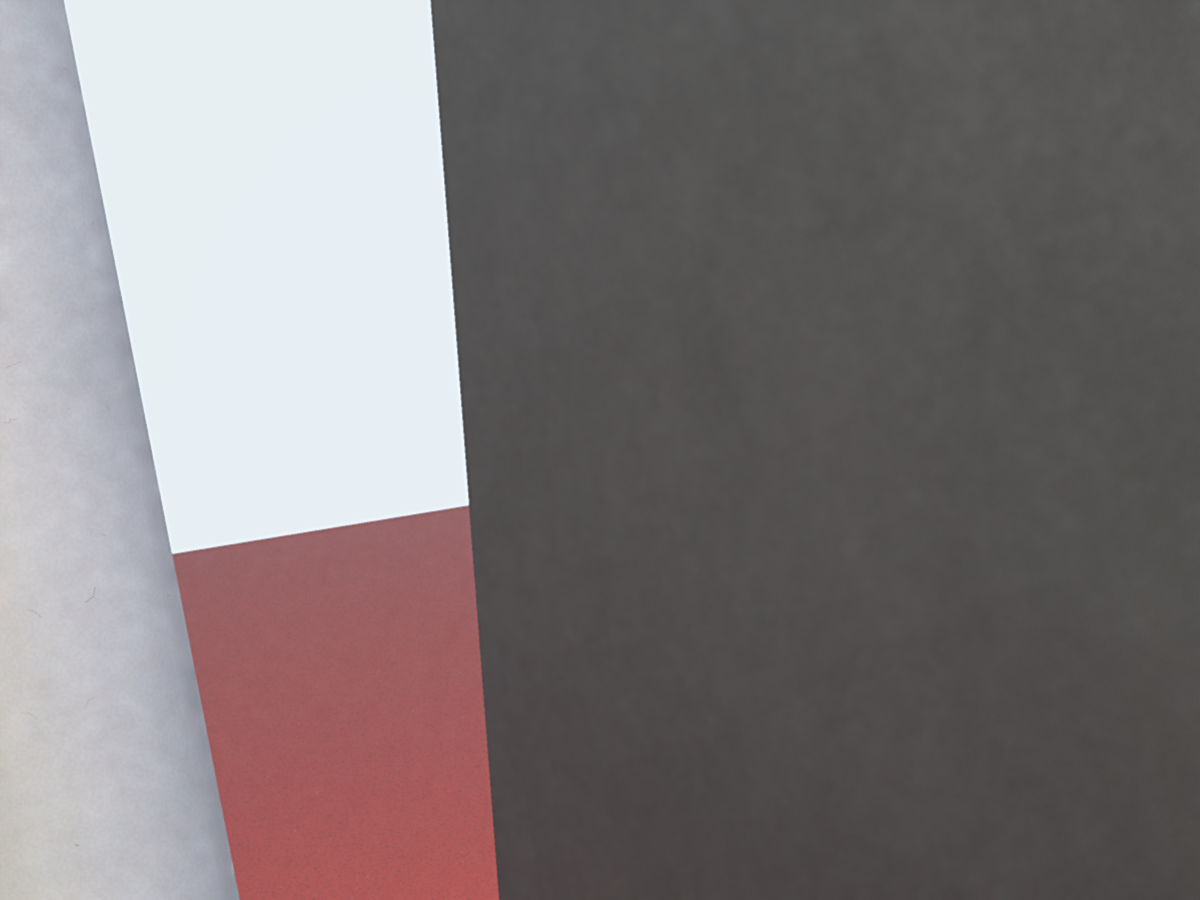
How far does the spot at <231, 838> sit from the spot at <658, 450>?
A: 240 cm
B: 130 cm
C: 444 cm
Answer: A
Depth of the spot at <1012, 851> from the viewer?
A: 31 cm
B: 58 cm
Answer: B
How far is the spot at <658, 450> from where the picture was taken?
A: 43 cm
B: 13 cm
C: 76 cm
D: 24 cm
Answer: C
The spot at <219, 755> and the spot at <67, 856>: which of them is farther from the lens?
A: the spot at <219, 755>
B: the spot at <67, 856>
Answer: A
